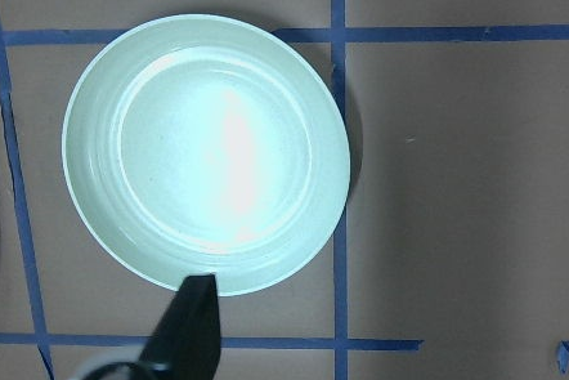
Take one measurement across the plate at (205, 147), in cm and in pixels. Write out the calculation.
True size ~ 19.7 cm
Opposite edges: (62, 136), (349, 171)
Apparent size = sqrt((349 - 62)**2 + (171 - 136)**2) = 289 px
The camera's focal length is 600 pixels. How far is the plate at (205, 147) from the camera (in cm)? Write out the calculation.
Depth = focal length * true size / apparent size = 600 * 19.7 / 289 = 40.9 cm
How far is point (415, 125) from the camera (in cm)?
42.0
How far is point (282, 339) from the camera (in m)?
0.467
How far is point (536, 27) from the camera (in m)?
0.400
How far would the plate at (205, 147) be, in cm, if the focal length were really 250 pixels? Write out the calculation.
Depth = focal length * true size / apparent size = 250 * 19.7 / 289 = 17.0 cm
